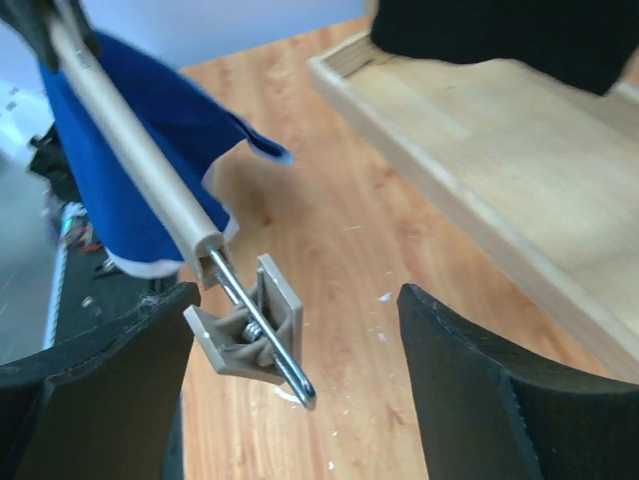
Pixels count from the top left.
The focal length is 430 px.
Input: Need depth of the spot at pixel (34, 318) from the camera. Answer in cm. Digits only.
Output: 50.7
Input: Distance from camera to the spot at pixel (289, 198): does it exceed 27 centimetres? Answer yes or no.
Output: yes
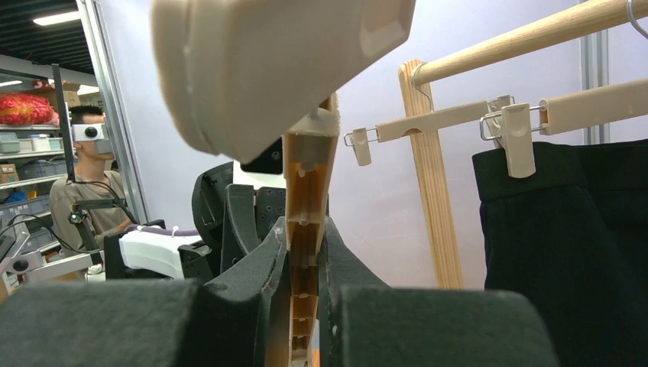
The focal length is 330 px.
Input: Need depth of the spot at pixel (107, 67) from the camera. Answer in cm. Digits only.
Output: 71.8
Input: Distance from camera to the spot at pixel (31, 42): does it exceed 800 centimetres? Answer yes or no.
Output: no
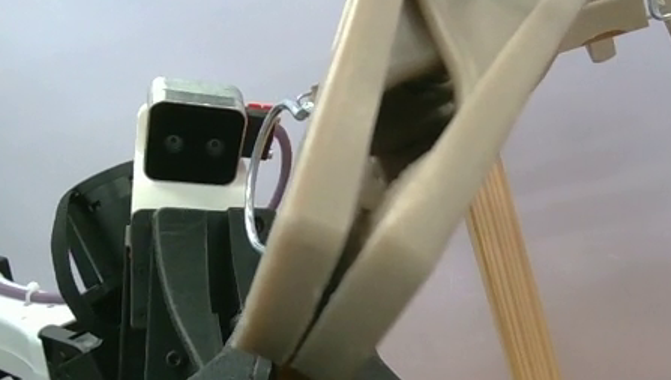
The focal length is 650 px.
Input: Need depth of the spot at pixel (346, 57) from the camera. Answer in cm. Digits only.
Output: 8.4
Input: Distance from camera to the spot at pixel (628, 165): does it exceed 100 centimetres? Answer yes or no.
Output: no
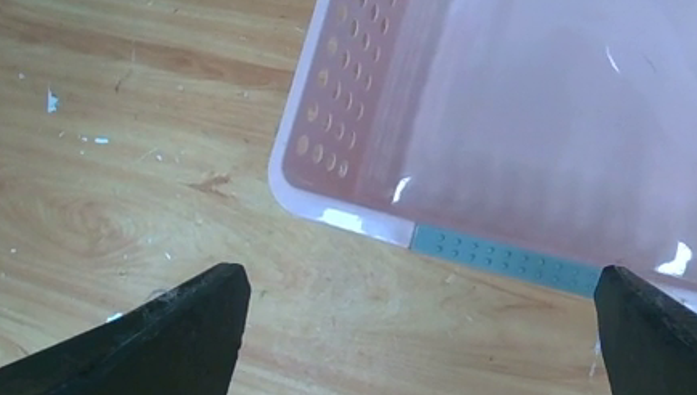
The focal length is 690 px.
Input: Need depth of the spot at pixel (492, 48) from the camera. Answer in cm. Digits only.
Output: 34.5
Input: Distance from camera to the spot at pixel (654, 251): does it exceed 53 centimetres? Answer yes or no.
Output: no
